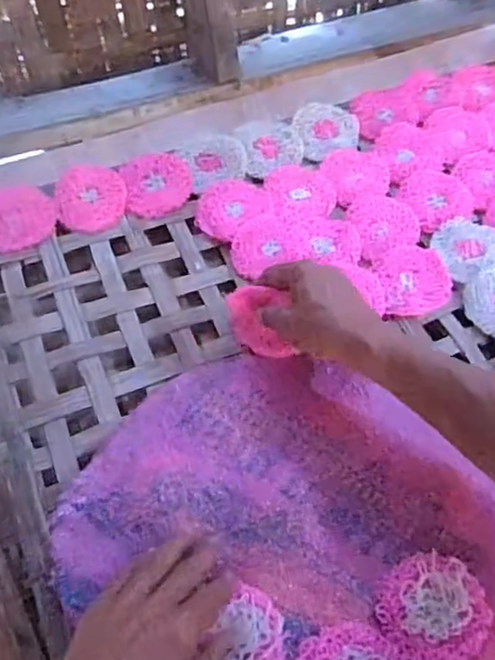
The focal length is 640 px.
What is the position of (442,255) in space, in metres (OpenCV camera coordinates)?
(0.197, -0.075, 0.647)

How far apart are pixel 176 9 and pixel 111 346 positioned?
58.1 cm

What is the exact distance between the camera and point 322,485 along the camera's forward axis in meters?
0.511

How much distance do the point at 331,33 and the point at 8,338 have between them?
719 millimetres

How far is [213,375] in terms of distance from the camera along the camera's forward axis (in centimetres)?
56.6

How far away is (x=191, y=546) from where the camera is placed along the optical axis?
467mm

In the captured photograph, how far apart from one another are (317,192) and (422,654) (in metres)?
0.451

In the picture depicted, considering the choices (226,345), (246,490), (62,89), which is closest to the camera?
(246,490)

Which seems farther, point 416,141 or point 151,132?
point 151,132

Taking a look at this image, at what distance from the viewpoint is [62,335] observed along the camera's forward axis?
1.941ft

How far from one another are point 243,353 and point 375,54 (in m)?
0.617

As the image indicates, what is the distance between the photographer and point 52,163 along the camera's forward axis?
0.787 m

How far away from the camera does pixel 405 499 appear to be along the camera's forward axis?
1.656 ft

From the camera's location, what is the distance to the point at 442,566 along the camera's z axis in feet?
1.535

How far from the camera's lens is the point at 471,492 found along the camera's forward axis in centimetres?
50.3

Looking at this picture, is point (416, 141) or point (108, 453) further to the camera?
point (416, 141)

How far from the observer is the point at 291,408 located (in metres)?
0.550

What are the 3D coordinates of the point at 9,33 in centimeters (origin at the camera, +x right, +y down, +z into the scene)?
(-31.1, -38.7, 87.4)

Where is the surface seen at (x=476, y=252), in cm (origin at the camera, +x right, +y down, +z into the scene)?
(23.0, -7.8, 64.3)

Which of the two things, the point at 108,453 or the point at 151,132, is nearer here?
the point at 108,453

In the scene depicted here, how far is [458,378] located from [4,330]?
1.297 ft

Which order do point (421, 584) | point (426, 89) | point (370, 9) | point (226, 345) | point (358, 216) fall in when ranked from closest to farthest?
point (421, 584) < point (226, 345) < point (358, 216) < point (426, 89) < point (370, 9)

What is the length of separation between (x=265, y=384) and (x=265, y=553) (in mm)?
148
